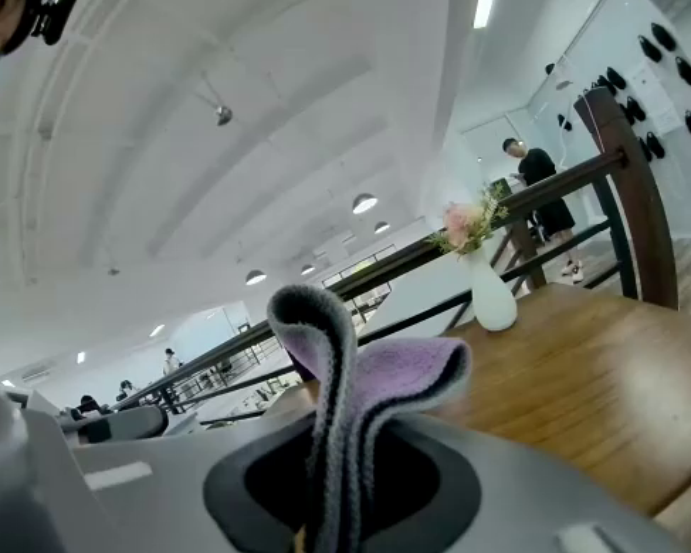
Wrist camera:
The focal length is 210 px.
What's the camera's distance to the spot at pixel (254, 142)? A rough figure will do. The depth is 3.29 m.
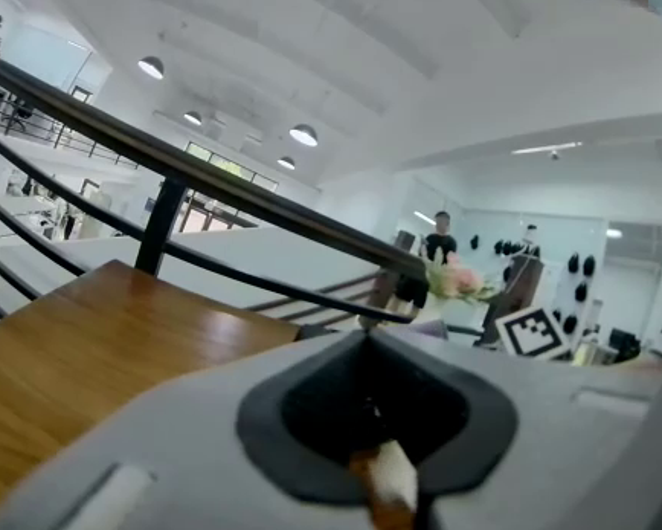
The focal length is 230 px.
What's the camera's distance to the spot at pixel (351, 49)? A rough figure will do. The depth is 2.70 m.
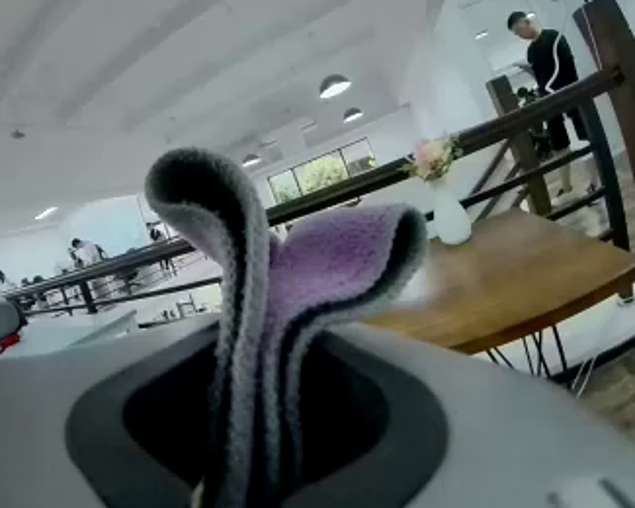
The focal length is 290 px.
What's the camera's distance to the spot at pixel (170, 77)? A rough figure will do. The depth is 4.01 m.
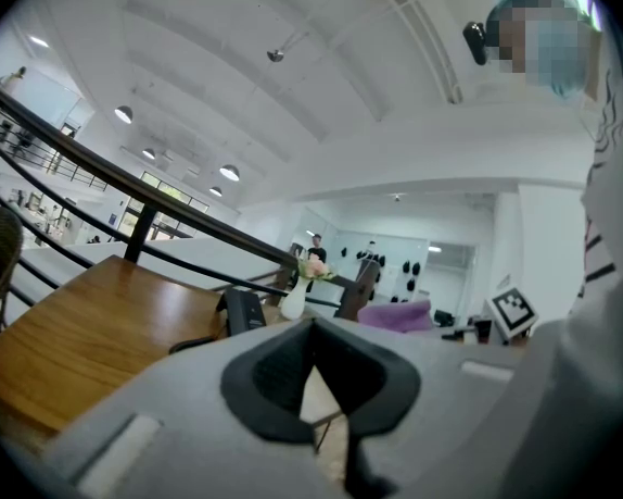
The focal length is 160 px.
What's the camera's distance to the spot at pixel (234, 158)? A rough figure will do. The depth is 4.77 m.
